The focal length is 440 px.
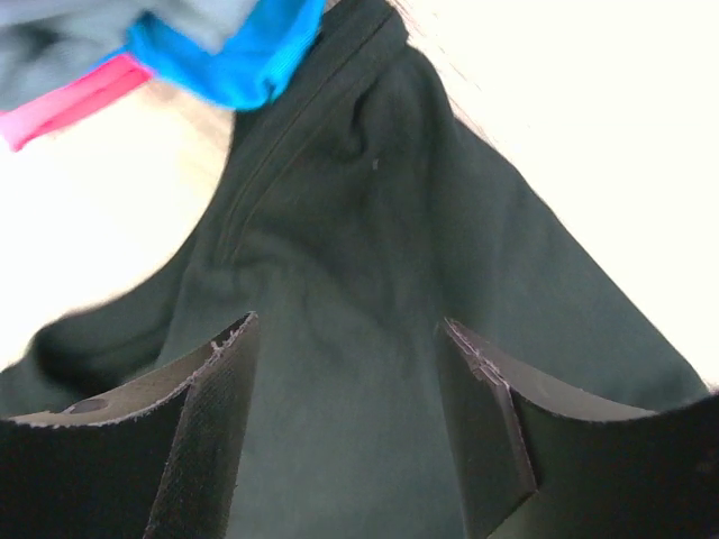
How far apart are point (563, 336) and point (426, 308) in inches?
2.82

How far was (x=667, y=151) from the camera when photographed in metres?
0.18

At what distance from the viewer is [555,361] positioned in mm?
214

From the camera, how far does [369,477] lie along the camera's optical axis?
225mm

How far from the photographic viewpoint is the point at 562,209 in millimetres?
189

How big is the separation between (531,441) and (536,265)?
0.14 m

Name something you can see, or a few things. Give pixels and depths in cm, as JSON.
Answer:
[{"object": "blue tee", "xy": [240, 56], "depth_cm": 13.0}]

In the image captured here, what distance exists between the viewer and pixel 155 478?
0.07 metres

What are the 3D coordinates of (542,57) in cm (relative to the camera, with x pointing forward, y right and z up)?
(16.6, 6.9, 8.2)

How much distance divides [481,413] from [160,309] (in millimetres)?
138

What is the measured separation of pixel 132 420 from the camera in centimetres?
6.4

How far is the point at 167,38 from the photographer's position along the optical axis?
0.398ft

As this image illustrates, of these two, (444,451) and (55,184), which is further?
(444,451)

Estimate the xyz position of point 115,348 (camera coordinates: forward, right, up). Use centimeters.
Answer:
(18.4, -10.3, -3.2)

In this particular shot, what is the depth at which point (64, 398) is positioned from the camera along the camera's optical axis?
17.7cm

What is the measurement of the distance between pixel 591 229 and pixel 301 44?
0.474 ft

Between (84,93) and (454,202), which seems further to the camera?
(454,202)
